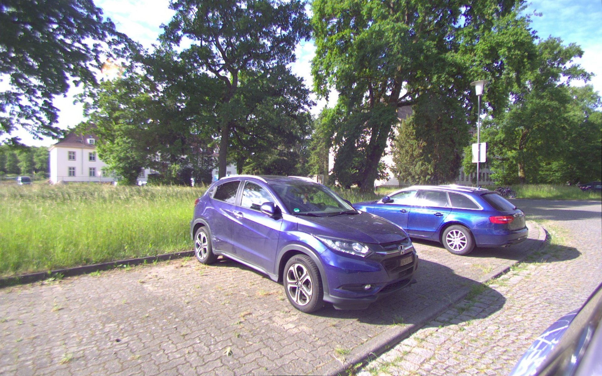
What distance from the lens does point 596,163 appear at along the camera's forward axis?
1985 inches

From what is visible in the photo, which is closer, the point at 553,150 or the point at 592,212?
the point at 592,212

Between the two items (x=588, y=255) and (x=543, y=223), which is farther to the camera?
(x=543, y=223)

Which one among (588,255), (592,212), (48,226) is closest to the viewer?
(48,226)

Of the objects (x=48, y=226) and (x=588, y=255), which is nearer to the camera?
(x=48, y=226)

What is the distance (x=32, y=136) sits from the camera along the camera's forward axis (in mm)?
22908

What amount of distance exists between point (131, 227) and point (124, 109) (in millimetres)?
47270

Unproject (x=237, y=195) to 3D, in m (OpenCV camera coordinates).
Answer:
(-0.97, 0.18, 5.08)

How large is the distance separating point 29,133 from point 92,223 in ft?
75.5

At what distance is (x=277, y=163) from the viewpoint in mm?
30024

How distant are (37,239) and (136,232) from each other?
1562 millimetres

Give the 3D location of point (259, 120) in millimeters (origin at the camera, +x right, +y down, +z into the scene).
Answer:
(-3356, -5512, 27911)

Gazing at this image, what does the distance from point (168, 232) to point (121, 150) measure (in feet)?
137

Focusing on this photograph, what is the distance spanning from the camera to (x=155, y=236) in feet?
21.3

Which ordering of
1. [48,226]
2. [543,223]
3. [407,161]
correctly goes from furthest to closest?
[407,161], [543,223], [48,226]

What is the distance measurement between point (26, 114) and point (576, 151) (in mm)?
74017

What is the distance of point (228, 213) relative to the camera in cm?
496

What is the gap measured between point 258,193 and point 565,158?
223 ft

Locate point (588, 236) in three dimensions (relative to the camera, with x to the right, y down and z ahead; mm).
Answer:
(8345, 1436, 8898)

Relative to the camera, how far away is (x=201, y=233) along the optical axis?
5.78 m

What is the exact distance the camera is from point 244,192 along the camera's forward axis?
4850 mm

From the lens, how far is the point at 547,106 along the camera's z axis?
45371 millimetres

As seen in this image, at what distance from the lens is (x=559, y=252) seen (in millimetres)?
7164
